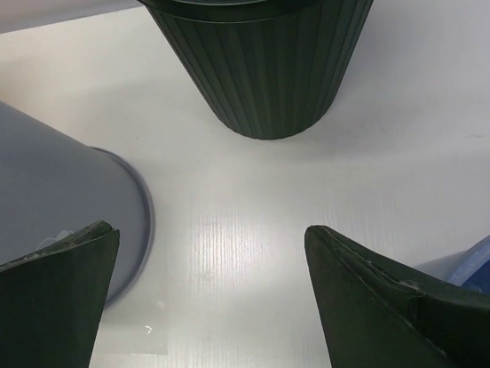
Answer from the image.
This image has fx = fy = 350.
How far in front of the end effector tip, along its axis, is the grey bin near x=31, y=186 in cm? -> roughly 9.7 cm
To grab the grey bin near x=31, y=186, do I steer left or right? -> left
